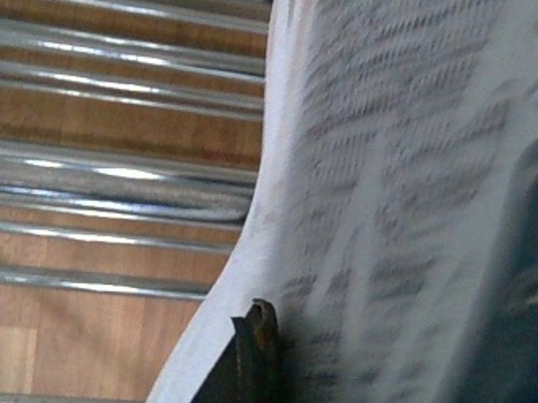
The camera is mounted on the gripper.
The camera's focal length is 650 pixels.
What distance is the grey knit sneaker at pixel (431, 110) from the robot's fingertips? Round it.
0.04 metres
